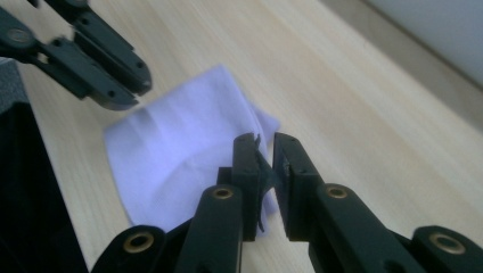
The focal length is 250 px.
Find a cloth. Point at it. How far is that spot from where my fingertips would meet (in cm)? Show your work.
Where the fingertips would meet: at (260, 150), depth ≈ 11.2 cm
Cloth: at (170, 142), depth ≈ 15.2 cm
Ahead = object depth − fingertip depth = 15.2 − 11.2 = 4.0 cm
Right of the fingertips ≈ -5.2 cm
Down from the fingertips ≈ -0.3 cm
Total distance = √(ahead² + right² + down²) = √(4.0² + (-5.2)² + (-0.3)²) = 6.6 cm
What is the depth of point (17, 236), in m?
0.20
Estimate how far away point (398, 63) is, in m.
0.18
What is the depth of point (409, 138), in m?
0.16
